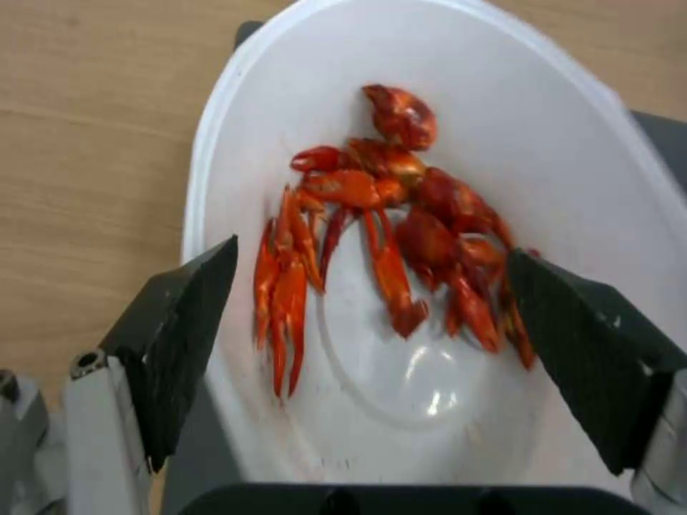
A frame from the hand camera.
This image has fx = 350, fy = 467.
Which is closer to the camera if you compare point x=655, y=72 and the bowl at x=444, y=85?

the bowl at x=444, y=85

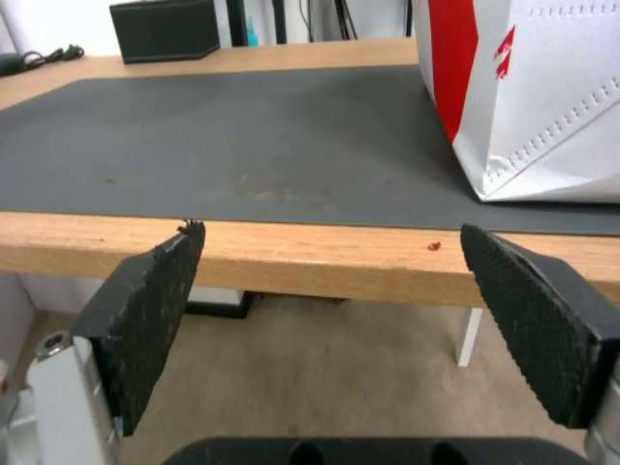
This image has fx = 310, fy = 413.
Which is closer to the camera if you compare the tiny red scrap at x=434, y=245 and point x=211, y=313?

the tiny red scrap at x=434, y=245

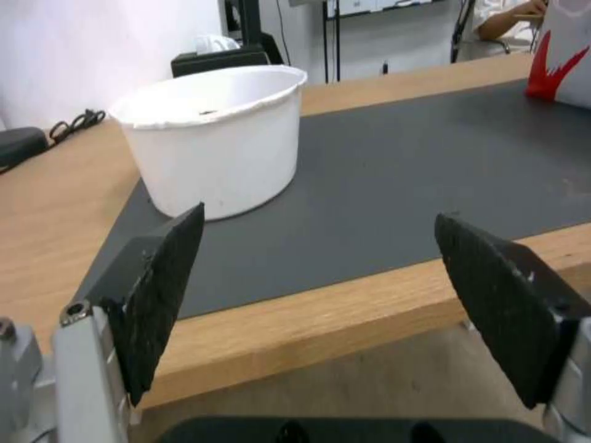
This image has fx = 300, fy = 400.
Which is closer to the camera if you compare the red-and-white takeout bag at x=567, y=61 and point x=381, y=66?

the red-and-white takeout bag at x=567, y=61

